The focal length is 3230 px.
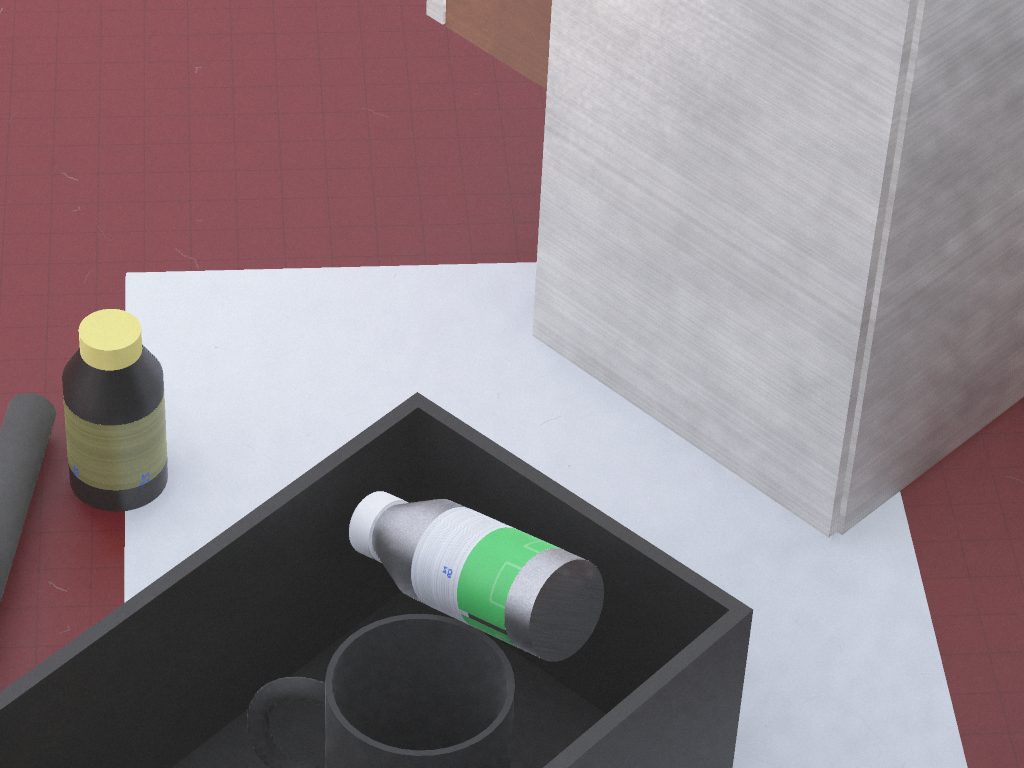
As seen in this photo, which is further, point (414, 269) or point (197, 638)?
point (414, 269)

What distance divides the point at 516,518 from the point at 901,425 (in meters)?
0.225

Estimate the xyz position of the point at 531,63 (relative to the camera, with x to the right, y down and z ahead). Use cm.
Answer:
(1.0, -16.2, 163.6)

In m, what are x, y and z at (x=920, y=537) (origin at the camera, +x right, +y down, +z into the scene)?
(0.204, 0.077, 1.616)

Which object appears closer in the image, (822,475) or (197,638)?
(197,638)

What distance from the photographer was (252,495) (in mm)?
1617

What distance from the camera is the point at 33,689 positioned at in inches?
53.59

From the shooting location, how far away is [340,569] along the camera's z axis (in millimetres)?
1513

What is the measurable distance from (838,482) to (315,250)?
1.117ft

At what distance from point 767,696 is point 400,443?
214mm

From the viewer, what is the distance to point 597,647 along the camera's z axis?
58.78 inches

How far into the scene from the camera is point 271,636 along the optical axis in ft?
4.900

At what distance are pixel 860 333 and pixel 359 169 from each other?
1.300 ft

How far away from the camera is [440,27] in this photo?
191.1 cm

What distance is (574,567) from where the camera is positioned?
1.387 metres

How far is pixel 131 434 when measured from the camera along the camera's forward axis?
157.2 cm

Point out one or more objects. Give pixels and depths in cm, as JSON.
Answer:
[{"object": "bottle", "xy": [115, 415], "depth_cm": 156.1}]

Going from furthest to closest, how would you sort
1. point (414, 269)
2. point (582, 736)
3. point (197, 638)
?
point (414, 269) → point (197, 638) → point (582, 736)
